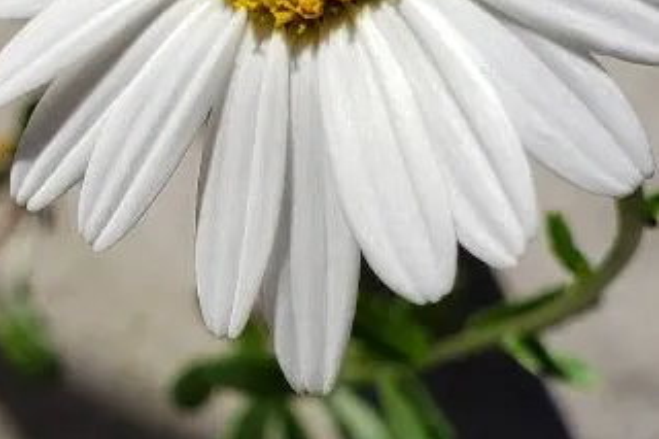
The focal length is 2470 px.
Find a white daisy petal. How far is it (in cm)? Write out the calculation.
Pixel: (311, 250)
Endpoints: (303, 44), (311, 394)
Apparent size = √((311 - 303)² + (394 - 44)²) = 350 px
Actual size ≈ 1.9 cm
Depth = focal length × actual size / apparent size = 2470 × 1.9 / 350 = 13.4 cm
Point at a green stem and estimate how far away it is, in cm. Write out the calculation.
Pixel: (552, 301)
Endpoints: (425, 367), (645, 225)
Apparent size = √((645 - 425)² + (367 - 225)²) = 262 px
Actual size ≈ 1.7 cm
Depth = focal length × actual size / apparent size = 2470 × 1.7 / 262 = 16.0 cm
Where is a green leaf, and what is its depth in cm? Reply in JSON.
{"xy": [229, 378], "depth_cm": 19.0}
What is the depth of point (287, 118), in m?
0.138
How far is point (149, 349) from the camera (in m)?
0.233
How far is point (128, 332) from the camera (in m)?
0.233
